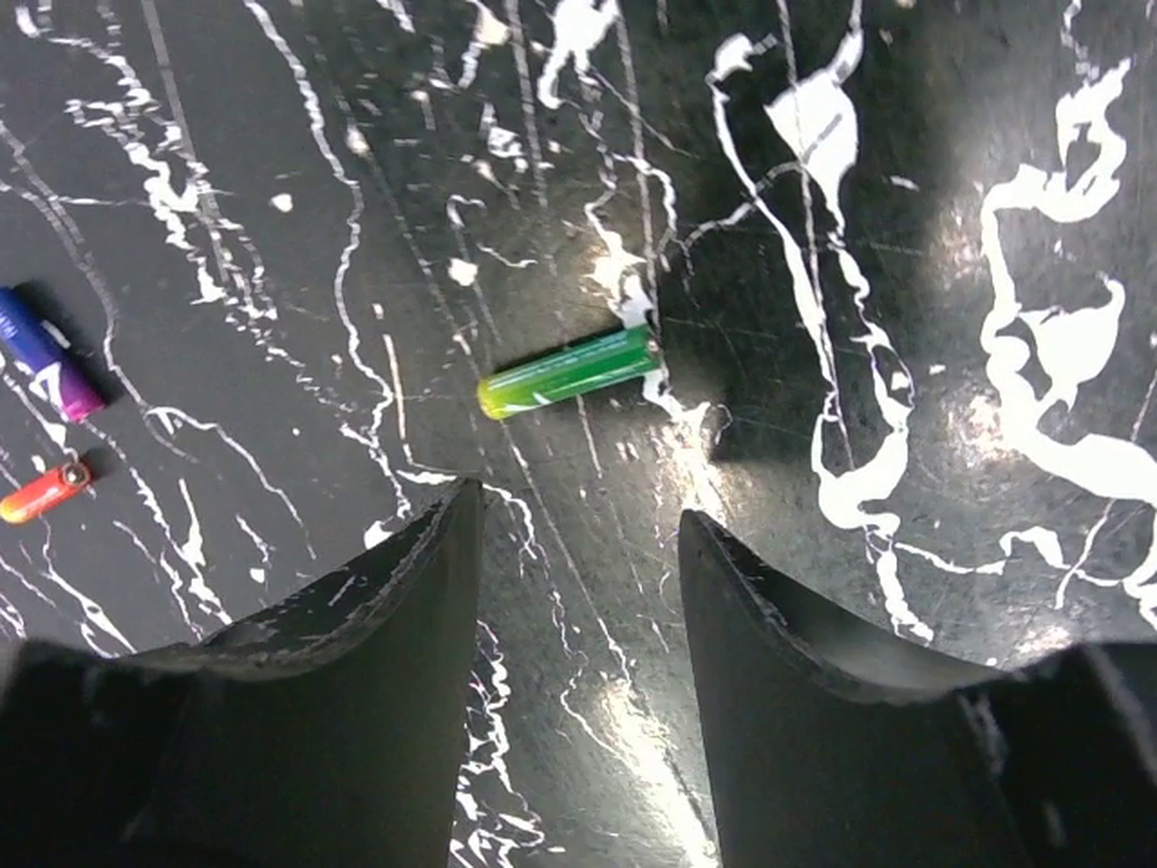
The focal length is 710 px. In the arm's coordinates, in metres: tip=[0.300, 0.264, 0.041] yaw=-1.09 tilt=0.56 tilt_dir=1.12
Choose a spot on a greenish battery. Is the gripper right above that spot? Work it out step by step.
Greenish battery: pixel (570, 369)
Spot straight below the gripper: (619, 475)
Error right in the picture ≈ -0.008 m
Error up in the picture ≈ 0.029 m
Picture right, in the arm's axes = (cos(yaw), sin(yaw)) = (cos(-1.09), sin(-1.09)) = (0.462, -0.887)
Picture up, in the arm's axes = (-sin(yaw), cos(yaw)) = (0.887, 0.462)
Move = error right × picture right + error up × picture up = -0.008 × (0.462, -0.887) + 0.029 × (0.887, 0.462) = (0.022, 0.020) m
Goal = tip + move = (0.300, 0.264) + (0.022, 0.020) = (0.322, 0.284) m
Distance to move = √(0.022² + 0.020²) = 0.030 m
Lined up (within 0.02 m)? 0.030 ≥ 0.02, so no
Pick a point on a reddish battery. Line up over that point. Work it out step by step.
Reddish battery: pixel (40, 492)
Spot straight below the gripper: (619, 475)
Error right in the picture ≈ -0.200 m
Error up in the picture ≈ -0.032 m
Picture right, in the arm's axes = (cos(yaw), sin(yaw)) = (cos(-1.09), sin(-1.09)) = (0.462, -0.887)
Picture up, in the arm's axes = (-sin(yaw), cos(yaw)) = (0.887, 0.462)
Move = error right × picture right + error up × picture up = -0.200 × (0.462, -0.887) + (-0.032) × (0.887, 0.462) = (-0.121, 0.163) m
Goal = tip + move = (0.300, 0.264) + (-0.121, 0.163) = (0.179, 0.427) m
Distance to move = √((-0.121)² + 0.163²) = 0.203 m
Lined up before the move (within 0.02 m)? 0.203 ≥ 0.02, so no
